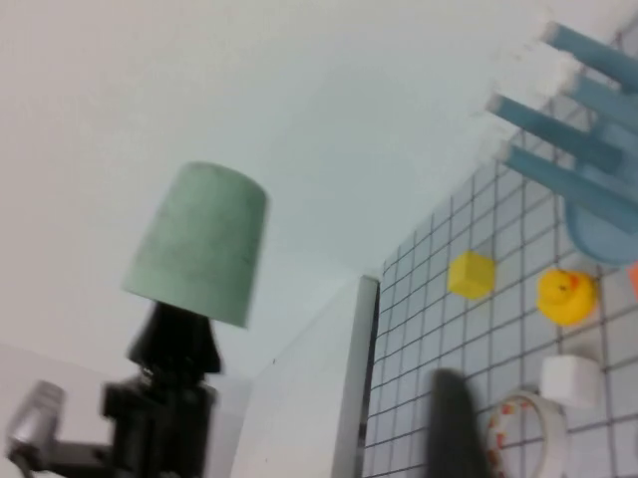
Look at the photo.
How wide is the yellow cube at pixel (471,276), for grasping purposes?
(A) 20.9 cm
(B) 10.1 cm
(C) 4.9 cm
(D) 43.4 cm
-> (C) 4.9 cm
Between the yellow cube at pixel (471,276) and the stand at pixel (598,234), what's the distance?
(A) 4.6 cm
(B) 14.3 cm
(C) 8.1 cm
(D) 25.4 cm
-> (B) 14.3 cm
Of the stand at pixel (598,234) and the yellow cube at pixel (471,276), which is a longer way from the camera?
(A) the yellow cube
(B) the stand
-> (A) the yellow cube
